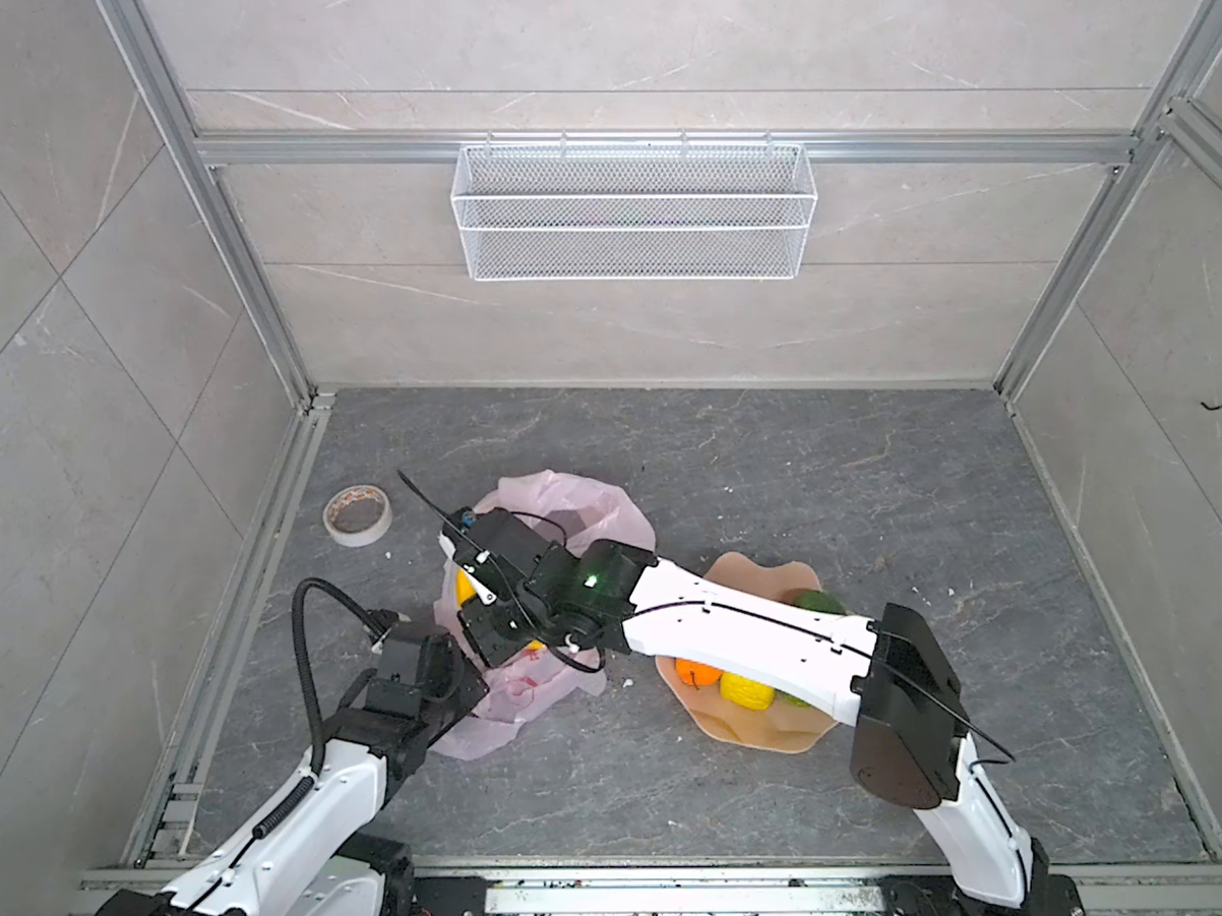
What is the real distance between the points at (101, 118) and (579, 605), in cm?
75.7
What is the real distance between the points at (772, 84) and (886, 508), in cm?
59.2
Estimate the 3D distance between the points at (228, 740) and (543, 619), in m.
0.527
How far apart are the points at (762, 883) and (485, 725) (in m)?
0.344
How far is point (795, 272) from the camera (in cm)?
96.1
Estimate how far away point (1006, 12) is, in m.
0.840
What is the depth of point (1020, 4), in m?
0.825
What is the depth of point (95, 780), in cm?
78.1
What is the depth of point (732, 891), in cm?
78.1
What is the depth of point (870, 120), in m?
0.923
